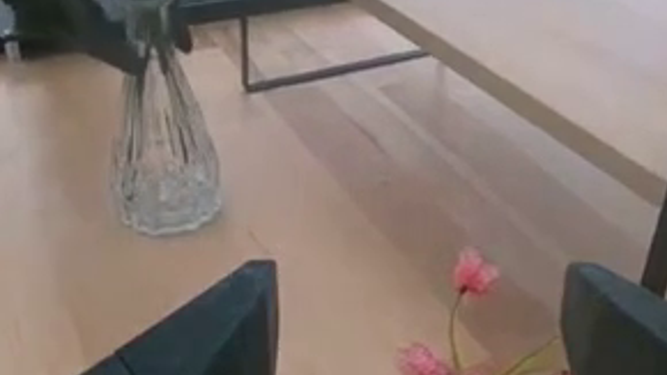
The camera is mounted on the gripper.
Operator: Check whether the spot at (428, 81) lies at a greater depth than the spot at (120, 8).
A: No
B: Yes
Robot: B
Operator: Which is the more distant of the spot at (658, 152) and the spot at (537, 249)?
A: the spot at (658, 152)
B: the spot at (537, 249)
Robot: B
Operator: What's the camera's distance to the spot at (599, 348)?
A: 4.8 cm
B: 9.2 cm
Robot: B
